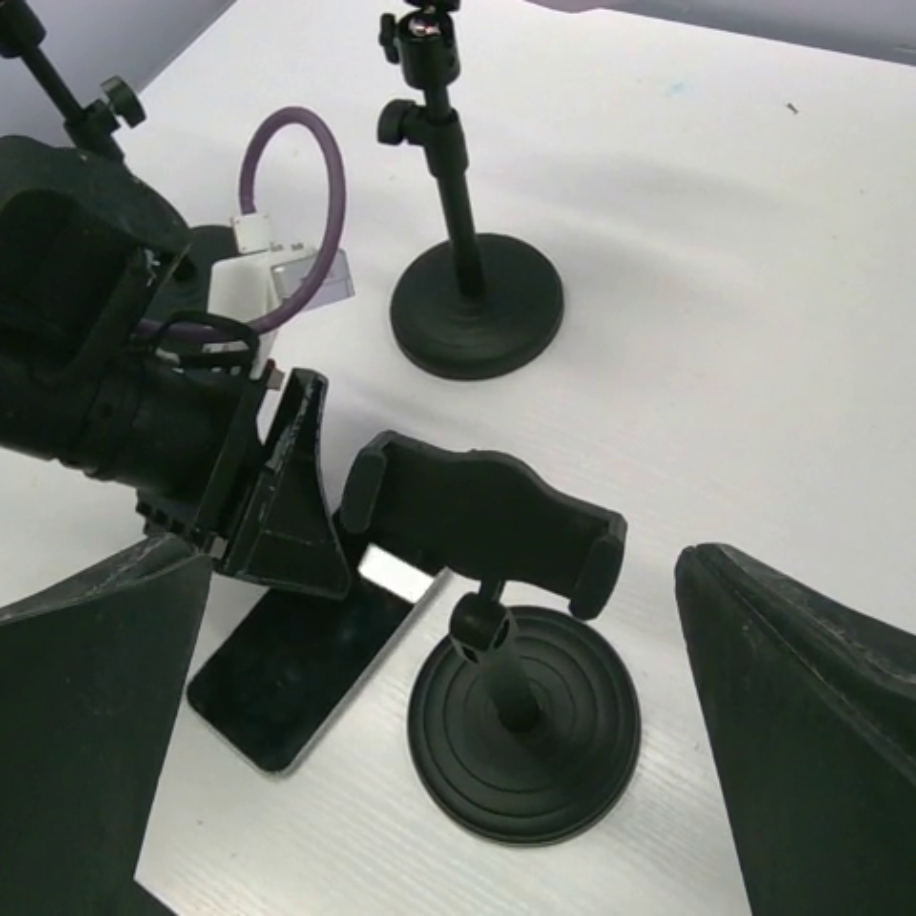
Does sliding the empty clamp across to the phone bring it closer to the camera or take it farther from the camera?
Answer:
Farther.
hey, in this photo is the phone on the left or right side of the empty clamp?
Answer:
Left.
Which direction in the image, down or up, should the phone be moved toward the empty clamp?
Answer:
Up.
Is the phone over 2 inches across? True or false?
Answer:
True.
